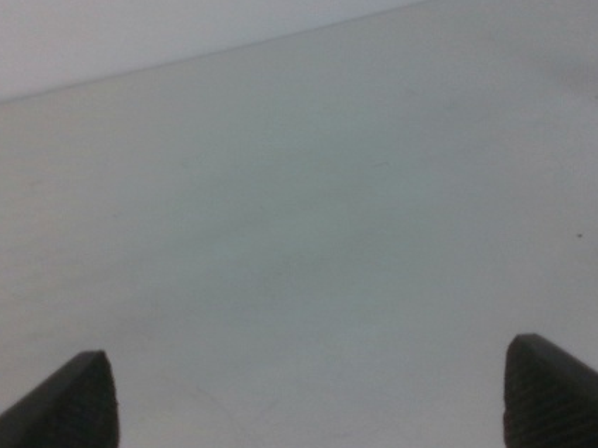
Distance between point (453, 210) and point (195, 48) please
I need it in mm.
Roughly 302 mm.
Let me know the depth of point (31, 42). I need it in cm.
Estimated at 55.1 cm.
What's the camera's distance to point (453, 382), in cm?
38.3 cm, roughly.
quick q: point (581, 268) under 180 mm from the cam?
No.
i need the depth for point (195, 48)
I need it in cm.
Roughly 62.2 cm.
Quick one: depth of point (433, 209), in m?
It's 0.489 m away.
